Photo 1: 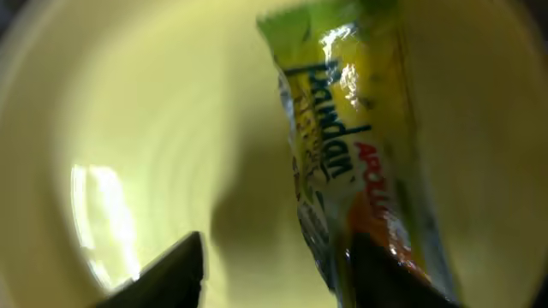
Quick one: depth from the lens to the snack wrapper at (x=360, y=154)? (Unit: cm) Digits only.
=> 8.8
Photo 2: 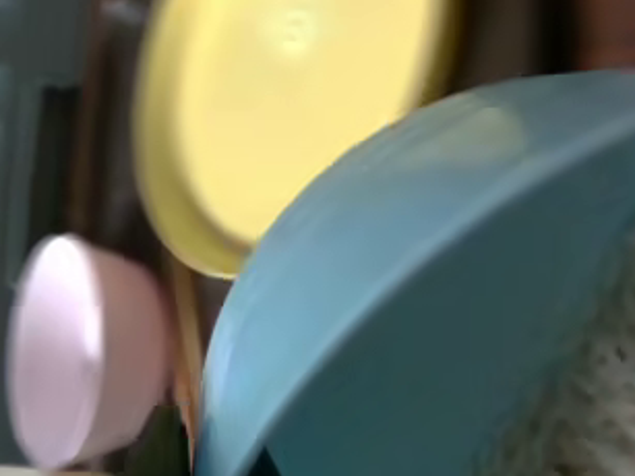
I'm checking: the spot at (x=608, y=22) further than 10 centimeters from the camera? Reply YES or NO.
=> YES
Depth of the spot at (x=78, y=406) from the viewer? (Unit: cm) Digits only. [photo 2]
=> 37.1
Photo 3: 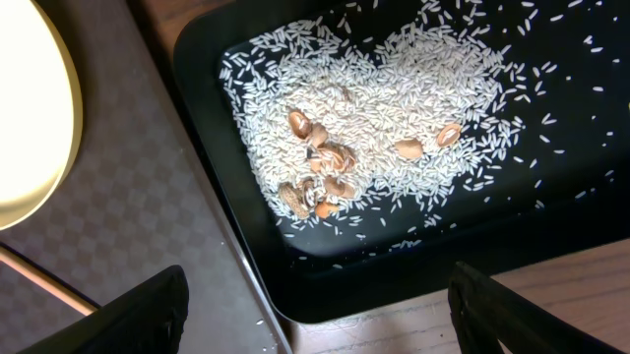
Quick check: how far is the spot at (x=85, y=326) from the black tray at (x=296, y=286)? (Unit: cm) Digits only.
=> 17.5
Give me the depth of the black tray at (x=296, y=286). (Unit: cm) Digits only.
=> 22.5
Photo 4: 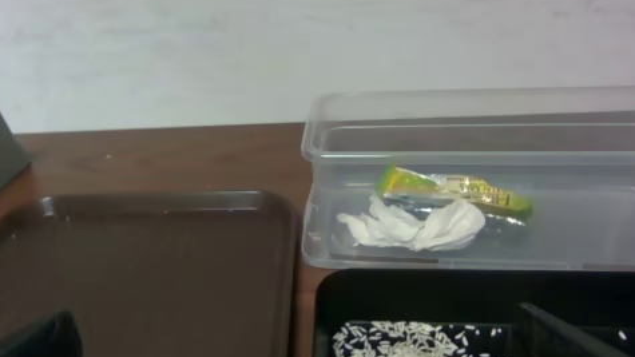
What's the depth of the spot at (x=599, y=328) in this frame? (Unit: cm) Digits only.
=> 29.5
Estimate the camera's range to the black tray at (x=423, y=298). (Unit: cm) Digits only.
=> 29.7
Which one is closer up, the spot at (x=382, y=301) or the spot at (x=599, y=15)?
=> spot at (x=382, y=301)
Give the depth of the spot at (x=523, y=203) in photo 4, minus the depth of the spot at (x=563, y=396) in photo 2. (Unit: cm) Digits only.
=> 23.6
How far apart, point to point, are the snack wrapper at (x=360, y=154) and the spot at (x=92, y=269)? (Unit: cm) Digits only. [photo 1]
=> 10.4
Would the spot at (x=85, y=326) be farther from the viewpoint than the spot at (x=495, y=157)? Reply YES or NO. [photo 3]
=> NO
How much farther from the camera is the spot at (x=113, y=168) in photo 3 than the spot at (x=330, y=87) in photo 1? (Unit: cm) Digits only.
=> 13.6
